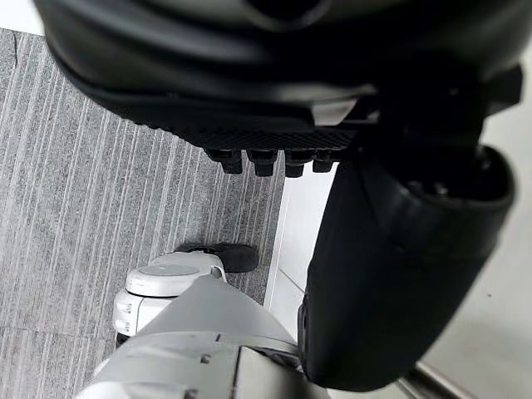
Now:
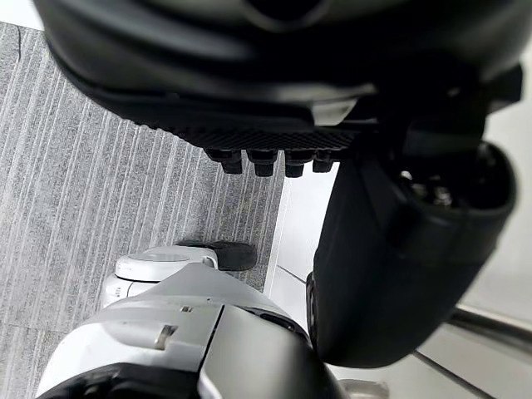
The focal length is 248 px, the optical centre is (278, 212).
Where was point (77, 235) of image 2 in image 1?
[80, 240]
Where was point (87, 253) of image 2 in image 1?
[91, 257]
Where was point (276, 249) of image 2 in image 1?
[277, 250]
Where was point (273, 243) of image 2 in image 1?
[275, 244]
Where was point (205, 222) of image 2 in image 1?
[206, 224]
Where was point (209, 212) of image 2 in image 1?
[210, 214]
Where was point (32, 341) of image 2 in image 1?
[41, 344]
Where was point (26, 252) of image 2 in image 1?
[31, 257]
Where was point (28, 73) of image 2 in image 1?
[25, 78]
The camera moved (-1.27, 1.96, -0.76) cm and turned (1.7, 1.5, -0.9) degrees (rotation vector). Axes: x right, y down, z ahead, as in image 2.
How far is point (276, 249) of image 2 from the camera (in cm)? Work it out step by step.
Same point in image 1: (277, 250)
Lens distortion: small
With the camera's turn undone = (277, 250) rotated by (-1.7, -1.5, 0.9) degrees = (270, 258)
Parallax in y = 258 - 249 = 9 px, too small to triangulate
Depth ≈ 55.7 cm
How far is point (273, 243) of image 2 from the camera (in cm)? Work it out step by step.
Same point in image 1: (275, 244)
Lens distortion: small
With the camera's turn undone = (275, 244) rotated by (-1.7, -1.5, 0.9) degrees = (268, 251)
Parallax in y = 251 - 243 = 8 px, too small to triangulate
Depth ≈ 60.0 cm
